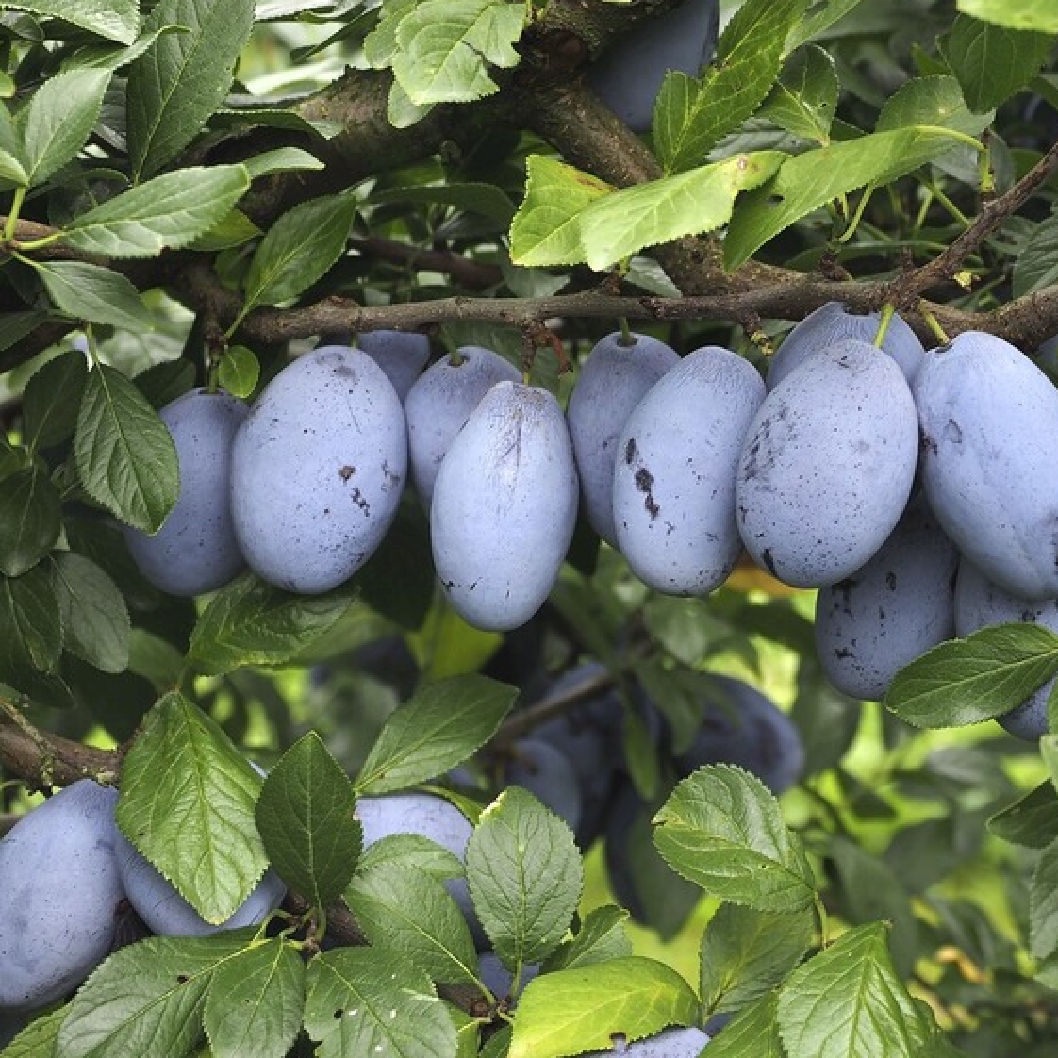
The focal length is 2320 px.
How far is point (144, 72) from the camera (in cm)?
45.4
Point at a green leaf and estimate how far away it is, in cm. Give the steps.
Position in the image: (625, 212)
Endpoints: (512, 236), (772, 174)
Apparent size = √((772 - 512)² + (236 - 174)²) = 267 px
Real size ≈ 4.7 cm
Depth = focal length · real size / apparent size = 2320 · 4.7 / 267 = 40.8 cm
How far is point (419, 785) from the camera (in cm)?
50.2
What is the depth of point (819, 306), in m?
0.46
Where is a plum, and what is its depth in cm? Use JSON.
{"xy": [1008, 468], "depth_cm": 42.2}
